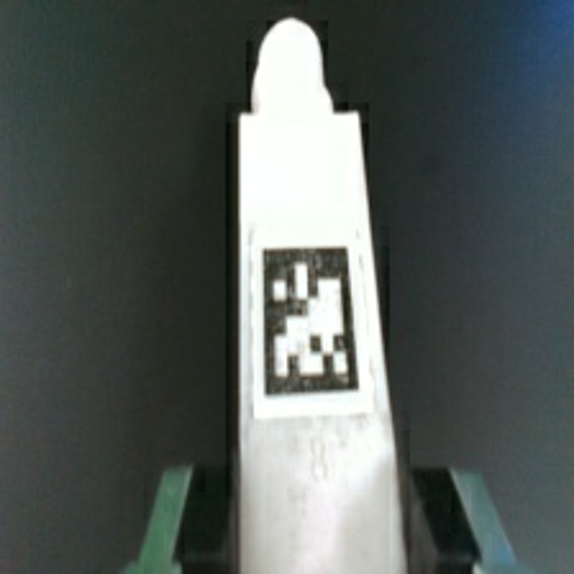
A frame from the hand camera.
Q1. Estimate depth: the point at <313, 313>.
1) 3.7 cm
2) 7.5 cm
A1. 2) 7.5 cm

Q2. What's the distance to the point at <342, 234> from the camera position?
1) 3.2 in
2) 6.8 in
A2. 1) 3.2 in

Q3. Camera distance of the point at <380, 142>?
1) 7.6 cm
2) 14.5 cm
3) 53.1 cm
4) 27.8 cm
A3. 2) 14.5 cm

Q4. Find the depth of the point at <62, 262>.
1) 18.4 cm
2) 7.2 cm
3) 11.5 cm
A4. 3) 11.5 cm

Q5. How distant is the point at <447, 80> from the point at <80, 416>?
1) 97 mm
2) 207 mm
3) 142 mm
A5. 3) 142 mm

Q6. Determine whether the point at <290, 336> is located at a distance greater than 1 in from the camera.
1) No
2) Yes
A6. 2) Yes

